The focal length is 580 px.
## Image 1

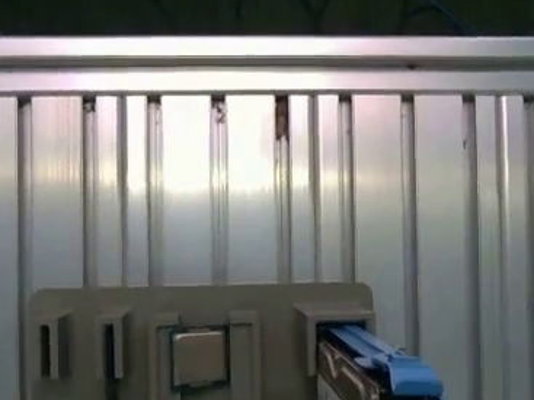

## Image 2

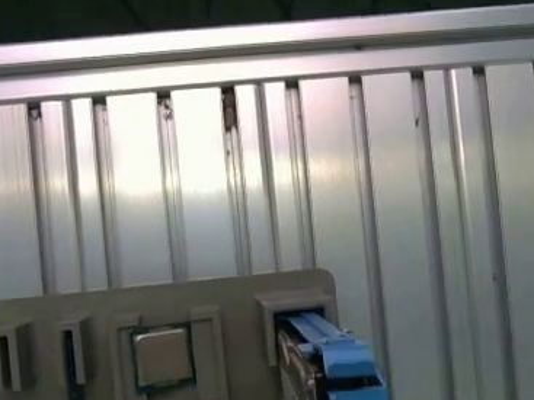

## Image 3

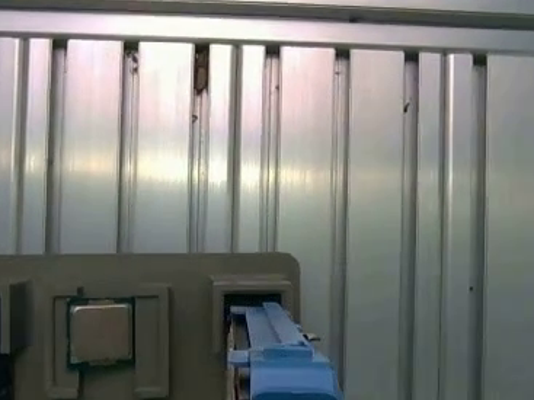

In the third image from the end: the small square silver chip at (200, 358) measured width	3 centimetres
